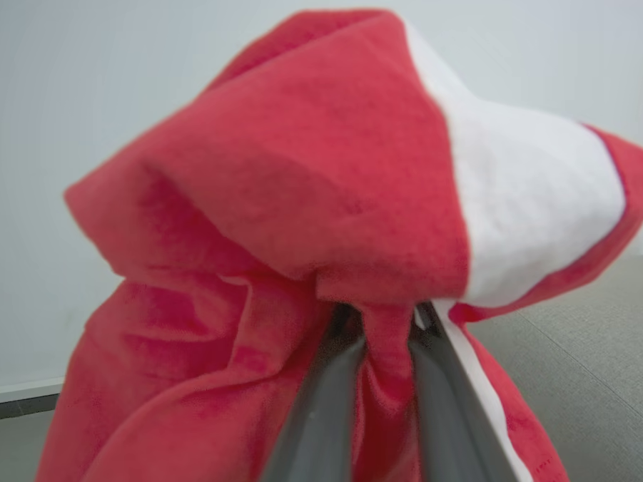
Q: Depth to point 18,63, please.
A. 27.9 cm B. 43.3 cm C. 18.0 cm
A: B.
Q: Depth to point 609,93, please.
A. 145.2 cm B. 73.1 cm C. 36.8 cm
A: B.
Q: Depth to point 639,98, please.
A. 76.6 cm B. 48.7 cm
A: A.
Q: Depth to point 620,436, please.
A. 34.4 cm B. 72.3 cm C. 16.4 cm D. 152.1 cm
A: A.
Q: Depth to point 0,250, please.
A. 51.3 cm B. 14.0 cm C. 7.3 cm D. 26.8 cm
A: A.
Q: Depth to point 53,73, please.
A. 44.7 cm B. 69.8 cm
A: A.
